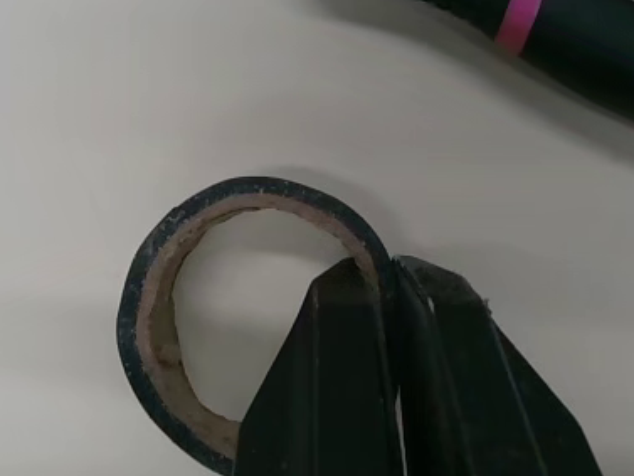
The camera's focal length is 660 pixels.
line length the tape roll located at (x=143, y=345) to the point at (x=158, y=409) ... 1 cm
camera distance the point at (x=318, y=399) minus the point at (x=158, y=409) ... -3 cm
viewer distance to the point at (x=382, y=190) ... 10 cm
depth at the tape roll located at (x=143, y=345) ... 9 cm
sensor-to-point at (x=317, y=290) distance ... 9 cm
